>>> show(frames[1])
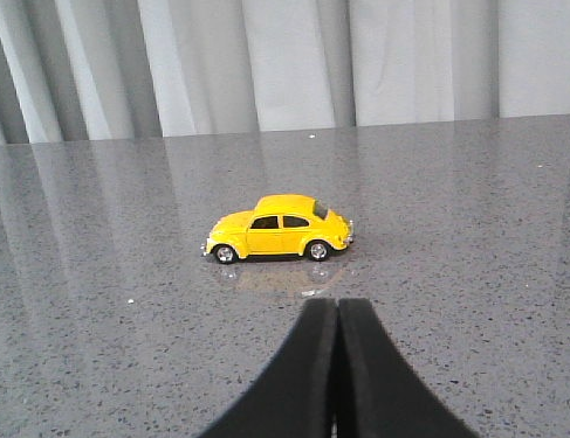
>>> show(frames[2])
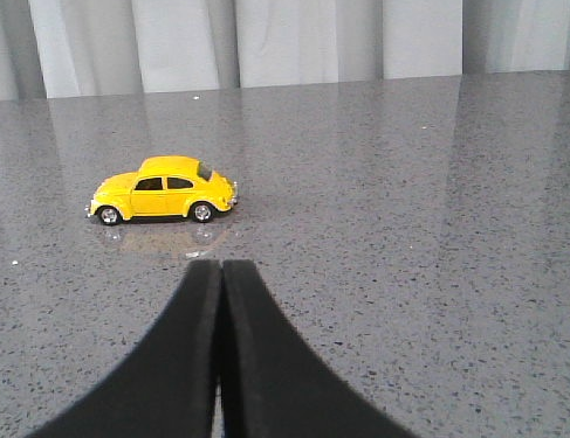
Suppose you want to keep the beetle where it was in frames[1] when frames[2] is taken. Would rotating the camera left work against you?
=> No.
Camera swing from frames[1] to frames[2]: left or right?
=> Right.
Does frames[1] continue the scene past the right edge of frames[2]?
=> No.
